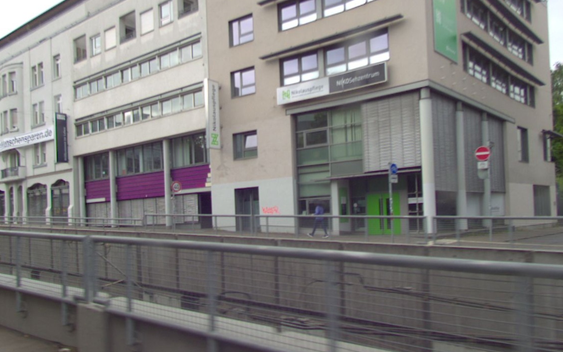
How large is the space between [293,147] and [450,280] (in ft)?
59.0

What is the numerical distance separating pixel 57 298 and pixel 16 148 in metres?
30.1

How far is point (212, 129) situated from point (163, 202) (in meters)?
7.94

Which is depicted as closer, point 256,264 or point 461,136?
point 256,264

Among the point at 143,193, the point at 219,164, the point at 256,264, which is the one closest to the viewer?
the point at 256,264

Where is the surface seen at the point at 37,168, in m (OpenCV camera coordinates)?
(-22.23, -0.67, 44.10)

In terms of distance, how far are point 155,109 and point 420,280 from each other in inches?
1207

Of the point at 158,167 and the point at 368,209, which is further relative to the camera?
the point at 158,167

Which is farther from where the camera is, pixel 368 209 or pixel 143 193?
pixel 143 193

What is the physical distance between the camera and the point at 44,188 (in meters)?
43.8

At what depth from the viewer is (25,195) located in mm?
44835

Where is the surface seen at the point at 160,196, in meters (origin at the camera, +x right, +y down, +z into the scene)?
(-8.53, 1.42, 34.80)

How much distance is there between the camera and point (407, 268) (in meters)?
11.0

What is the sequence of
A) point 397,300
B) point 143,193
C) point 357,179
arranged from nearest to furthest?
point 397,300
point 357,179
point 143,193

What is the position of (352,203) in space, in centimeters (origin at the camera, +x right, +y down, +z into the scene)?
(379, 146, 2747)

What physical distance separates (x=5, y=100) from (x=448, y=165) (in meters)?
40.5

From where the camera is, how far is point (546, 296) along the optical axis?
9.47 m

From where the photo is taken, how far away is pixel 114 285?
17597mm

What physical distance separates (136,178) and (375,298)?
2825 cm

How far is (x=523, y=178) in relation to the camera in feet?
115

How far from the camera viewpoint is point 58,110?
4248 centimetres

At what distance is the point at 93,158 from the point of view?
40217 millimetres

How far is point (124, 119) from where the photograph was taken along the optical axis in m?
36.7
